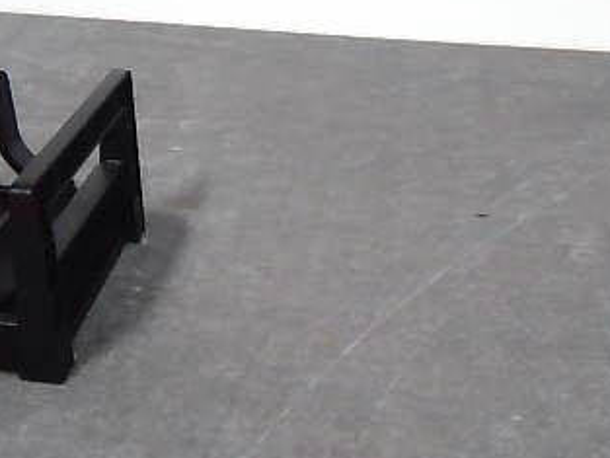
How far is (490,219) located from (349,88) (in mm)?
193

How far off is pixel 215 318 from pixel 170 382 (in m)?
0.045

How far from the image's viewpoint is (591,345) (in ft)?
1.162

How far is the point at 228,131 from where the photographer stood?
0.534 metres

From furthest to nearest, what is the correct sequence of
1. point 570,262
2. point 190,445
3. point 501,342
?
point 570,262, point 501,342, point 190,445

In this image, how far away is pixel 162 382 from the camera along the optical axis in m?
0.325

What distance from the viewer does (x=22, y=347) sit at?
12.56 inches

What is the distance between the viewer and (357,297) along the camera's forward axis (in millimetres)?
380

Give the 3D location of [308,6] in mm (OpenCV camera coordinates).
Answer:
(4, -172, 706)

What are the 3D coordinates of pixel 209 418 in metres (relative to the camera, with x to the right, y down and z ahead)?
(-0.034, 0.067, 0.308)

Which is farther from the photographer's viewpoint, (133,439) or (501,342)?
(501,342)

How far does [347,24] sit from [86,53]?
0.664ft

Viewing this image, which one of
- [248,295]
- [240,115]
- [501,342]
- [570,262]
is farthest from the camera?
[240,115]

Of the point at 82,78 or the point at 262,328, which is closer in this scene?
the point at 262,328

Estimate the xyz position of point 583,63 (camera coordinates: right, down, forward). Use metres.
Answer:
(0.213, -0.126, 0.680)

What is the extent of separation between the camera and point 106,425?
0.303 metres

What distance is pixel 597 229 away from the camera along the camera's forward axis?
1.454ft

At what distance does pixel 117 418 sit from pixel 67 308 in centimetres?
5.1

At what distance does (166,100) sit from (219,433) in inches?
12.56

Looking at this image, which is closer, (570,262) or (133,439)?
(133,439)

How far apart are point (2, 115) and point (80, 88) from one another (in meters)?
0.205

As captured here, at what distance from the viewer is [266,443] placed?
0.298m

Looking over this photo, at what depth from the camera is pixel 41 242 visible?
298 millimetres
